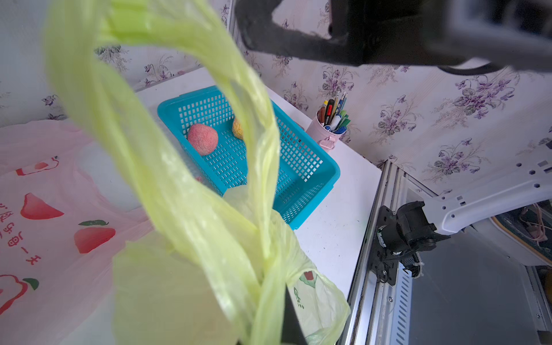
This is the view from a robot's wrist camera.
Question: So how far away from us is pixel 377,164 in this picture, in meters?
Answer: 0.763

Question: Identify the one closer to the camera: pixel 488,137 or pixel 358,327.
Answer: pixel 358,327

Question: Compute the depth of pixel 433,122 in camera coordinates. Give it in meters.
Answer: 0.599

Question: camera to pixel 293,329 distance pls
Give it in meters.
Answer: 0.061

